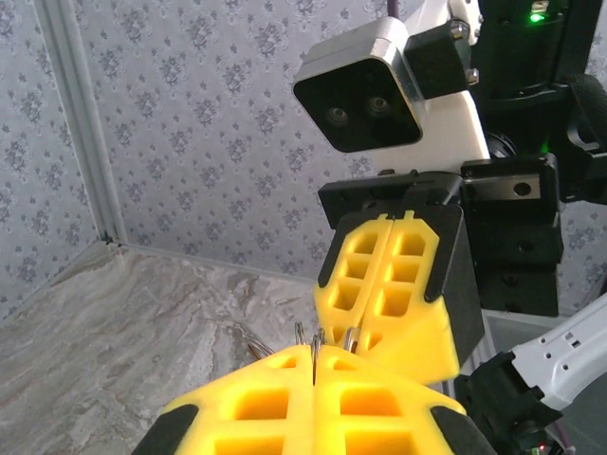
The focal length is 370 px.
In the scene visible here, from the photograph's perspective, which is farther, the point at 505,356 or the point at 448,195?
the point at 505,356

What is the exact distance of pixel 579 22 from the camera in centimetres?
17.2

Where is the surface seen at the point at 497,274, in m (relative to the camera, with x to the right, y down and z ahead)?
(0.082, 0.020, 0.161)

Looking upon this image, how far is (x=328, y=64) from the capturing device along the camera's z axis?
5.19 inches

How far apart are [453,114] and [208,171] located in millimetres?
644

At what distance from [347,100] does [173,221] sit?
2.459 ft

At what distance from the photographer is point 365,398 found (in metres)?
0.072

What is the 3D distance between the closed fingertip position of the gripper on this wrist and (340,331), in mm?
39

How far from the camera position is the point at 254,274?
0.751 m

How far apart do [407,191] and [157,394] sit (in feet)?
1.676

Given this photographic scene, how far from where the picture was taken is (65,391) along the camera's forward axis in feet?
1.684

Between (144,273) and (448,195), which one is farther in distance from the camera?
(144,273)

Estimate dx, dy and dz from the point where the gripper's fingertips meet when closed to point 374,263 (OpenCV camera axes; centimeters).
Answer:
(2.3, -2.2, 4.5)

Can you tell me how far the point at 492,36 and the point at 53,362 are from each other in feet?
2.189

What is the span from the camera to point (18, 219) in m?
0.629

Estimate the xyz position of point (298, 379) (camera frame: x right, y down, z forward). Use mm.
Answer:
(-2, 30, 73)

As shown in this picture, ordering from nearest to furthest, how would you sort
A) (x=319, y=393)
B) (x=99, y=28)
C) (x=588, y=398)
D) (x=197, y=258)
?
(x=319, y=393) → (x=588, y=398) → (x=99, y=28) → (x=197, y=258)

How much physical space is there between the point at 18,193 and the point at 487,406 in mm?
769

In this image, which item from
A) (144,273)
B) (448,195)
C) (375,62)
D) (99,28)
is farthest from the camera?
(144,273)

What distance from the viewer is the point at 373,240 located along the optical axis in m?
0.149

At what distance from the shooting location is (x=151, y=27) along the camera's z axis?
0.609 m

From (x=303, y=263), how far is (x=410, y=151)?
2.151 ft

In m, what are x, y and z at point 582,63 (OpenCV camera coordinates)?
(0.137, -0.082, 0.184)

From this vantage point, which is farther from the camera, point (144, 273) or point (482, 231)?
point (144, 273)

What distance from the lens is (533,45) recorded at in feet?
0.572

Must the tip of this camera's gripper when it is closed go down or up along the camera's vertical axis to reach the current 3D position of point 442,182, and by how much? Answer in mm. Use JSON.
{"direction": "up", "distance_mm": 53}

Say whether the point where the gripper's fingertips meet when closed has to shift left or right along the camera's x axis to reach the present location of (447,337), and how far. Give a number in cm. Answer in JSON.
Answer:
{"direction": "right", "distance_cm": 4.4}
